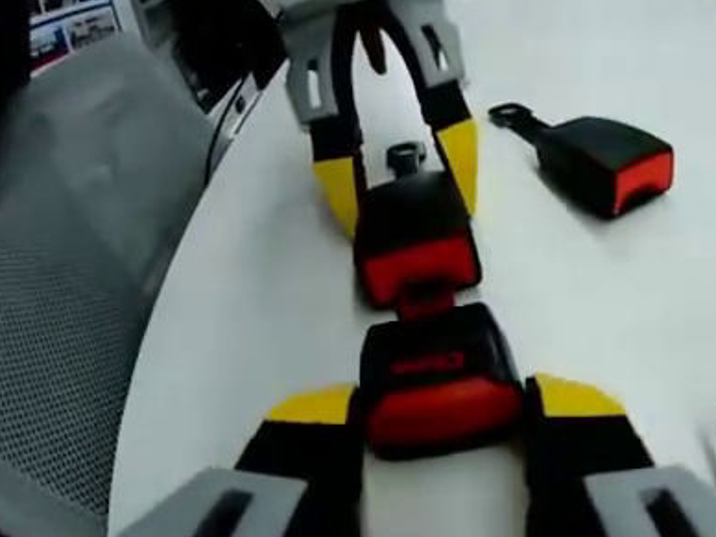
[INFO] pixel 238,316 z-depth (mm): 197
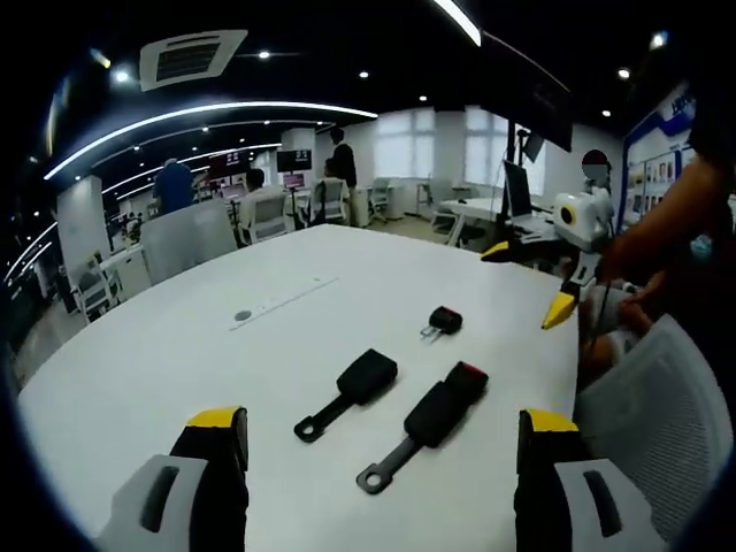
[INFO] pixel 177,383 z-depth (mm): 277
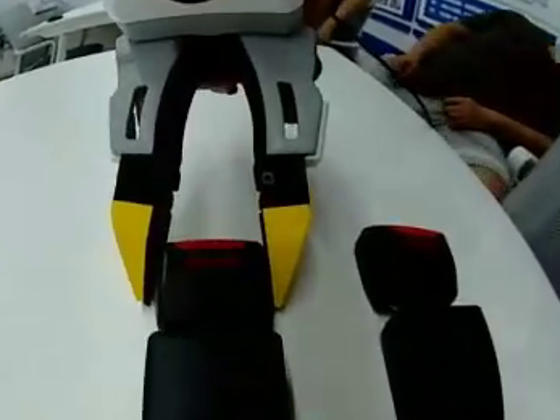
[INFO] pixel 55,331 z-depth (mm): 130
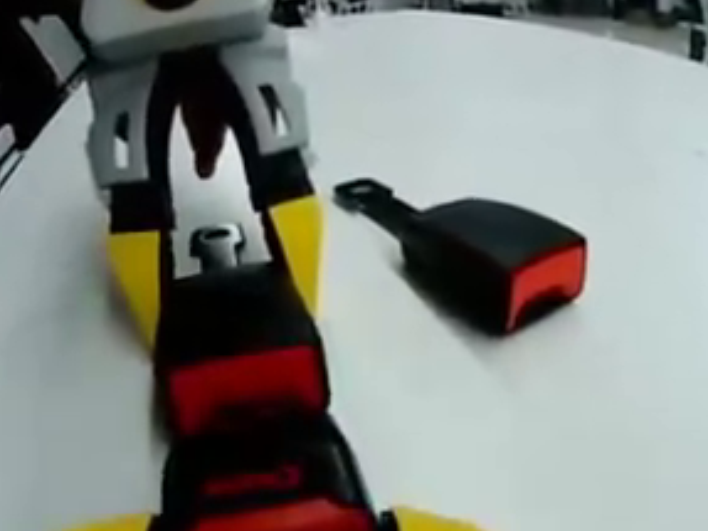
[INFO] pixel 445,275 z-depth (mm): 204
